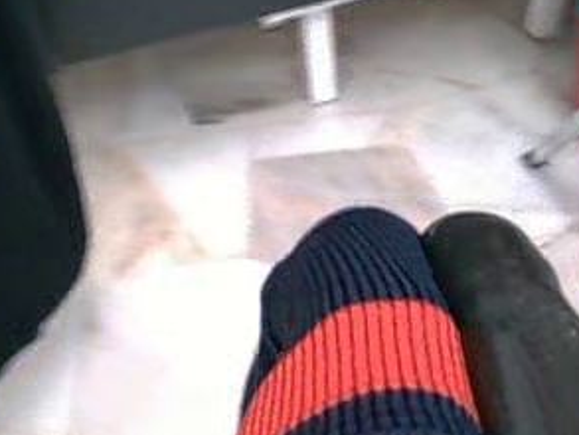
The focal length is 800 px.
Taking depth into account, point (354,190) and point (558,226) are twenty-six centimetres apart.
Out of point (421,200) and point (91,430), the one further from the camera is point (421,200).
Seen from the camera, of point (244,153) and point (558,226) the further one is point (244,153).
